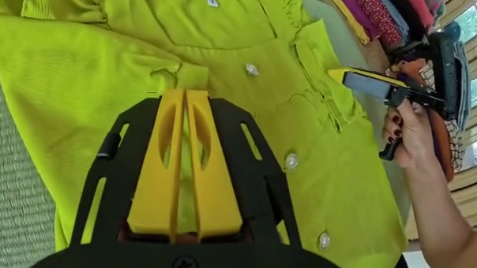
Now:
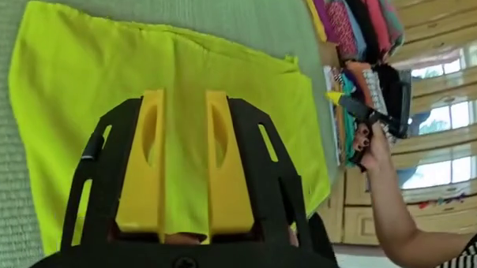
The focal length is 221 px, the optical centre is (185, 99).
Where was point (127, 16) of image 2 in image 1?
hidden
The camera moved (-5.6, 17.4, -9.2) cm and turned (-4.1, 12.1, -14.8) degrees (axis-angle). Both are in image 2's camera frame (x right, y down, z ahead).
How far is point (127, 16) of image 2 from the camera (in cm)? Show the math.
Same point in image 1: hidden, so can't triangulate
Estimated depth ≈ 26.3 cm
